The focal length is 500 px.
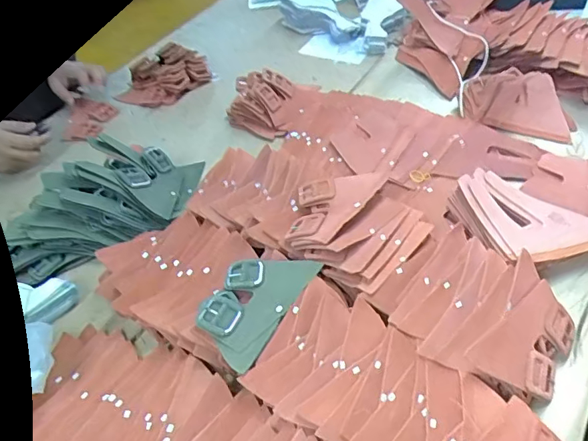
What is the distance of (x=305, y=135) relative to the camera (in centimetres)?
90.1

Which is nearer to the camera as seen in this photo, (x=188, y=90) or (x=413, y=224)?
(x=413, y=224)

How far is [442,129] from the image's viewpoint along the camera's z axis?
85.8 cm

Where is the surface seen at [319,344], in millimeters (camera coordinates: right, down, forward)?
(28, 140, 566)

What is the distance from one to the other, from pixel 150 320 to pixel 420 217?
38.7 centimetres

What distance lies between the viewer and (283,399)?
0.53 meters

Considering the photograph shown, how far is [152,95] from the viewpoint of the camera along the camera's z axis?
1.01 m

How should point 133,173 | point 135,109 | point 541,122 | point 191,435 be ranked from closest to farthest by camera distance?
1. point 191,435
2. point 133,173
3. point 541,122
4. point 135,109

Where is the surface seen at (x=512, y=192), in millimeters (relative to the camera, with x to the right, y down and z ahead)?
(321, -41, 739)

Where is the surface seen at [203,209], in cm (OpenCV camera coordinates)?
(-12.7, -1.5, 70.4)

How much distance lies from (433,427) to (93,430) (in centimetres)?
37.2

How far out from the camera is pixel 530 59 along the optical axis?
961 millimetres

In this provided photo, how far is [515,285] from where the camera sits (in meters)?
0.59

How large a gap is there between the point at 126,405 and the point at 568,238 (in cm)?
61.4

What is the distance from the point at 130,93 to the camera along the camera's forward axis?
1.02m

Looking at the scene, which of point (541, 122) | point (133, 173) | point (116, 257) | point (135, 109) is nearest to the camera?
point (116, 257)

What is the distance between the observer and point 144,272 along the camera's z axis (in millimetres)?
661

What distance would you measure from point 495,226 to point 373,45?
0.54 metres

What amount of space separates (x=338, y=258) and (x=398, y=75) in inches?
22.44

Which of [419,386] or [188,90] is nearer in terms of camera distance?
[419,386]

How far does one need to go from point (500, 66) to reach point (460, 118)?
0.627ft

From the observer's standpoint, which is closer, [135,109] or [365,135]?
[365,135]

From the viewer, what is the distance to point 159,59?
1025mm
